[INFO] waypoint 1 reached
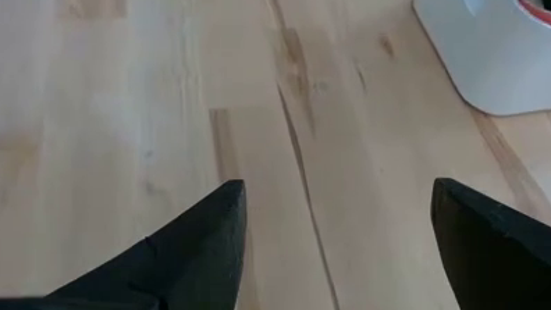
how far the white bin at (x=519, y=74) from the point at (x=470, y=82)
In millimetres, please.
32 mm

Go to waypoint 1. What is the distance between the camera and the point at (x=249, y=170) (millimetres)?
249 mm

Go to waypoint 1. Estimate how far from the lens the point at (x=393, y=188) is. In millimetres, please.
251 mm

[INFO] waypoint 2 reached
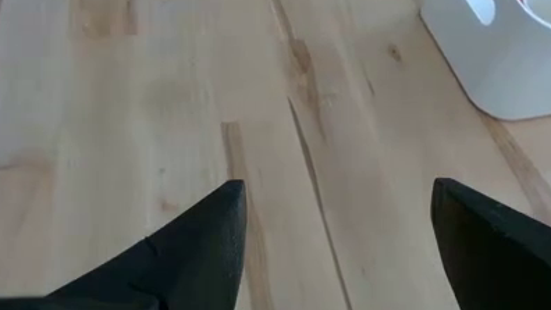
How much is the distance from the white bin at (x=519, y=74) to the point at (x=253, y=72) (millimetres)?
161 mm

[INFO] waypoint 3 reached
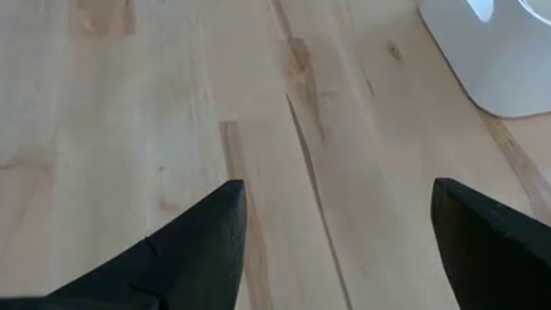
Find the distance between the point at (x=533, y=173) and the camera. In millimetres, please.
263 mm

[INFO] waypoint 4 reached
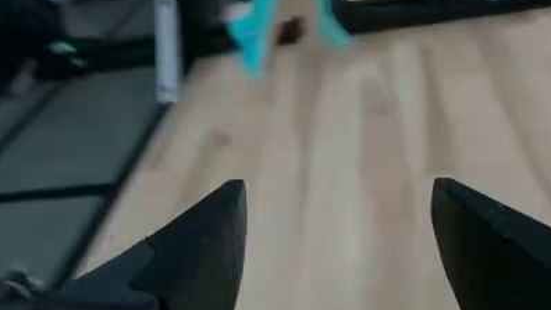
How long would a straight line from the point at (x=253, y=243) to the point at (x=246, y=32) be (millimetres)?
222 mm

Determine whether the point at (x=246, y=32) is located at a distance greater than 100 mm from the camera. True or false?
True

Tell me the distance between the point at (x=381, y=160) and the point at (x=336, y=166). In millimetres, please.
42 mm

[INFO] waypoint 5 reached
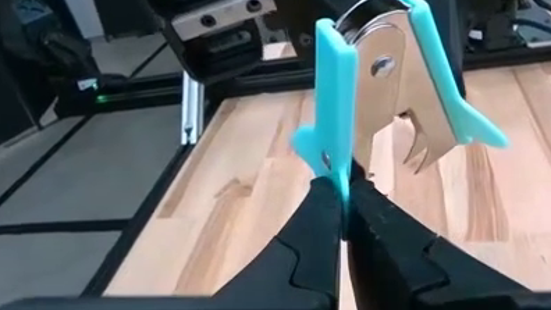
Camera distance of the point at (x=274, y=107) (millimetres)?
590 mm

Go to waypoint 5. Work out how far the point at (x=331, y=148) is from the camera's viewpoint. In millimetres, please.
103 mm

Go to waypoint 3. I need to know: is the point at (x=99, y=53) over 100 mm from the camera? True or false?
True

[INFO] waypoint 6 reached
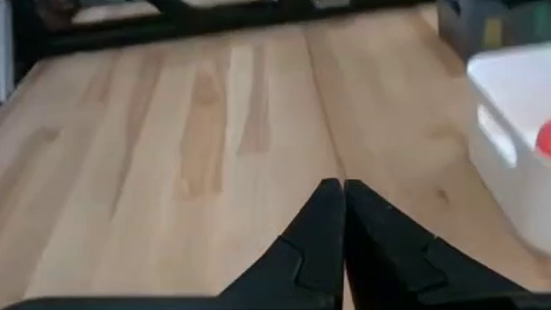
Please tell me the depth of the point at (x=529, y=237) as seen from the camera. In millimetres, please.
289 mm

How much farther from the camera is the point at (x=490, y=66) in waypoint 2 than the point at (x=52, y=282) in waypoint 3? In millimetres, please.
44 mm

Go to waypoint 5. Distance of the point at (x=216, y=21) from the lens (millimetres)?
185 mm

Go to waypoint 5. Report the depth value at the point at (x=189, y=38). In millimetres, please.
192 mm

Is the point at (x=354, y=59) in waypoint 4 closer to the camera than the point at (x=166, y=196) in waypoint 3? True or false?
False

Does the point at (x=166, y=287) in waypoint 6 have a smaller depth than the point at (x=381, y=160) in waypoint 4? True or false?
True

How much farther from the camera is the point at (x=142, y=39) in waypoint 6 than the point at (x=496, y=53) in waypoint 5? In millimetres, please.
127 mm

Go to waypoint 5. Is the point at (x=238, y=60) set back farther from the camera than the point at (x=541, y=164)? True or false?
False

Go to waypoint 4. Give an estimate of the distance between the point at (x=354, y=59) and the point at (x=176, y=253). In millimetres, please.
513 mm

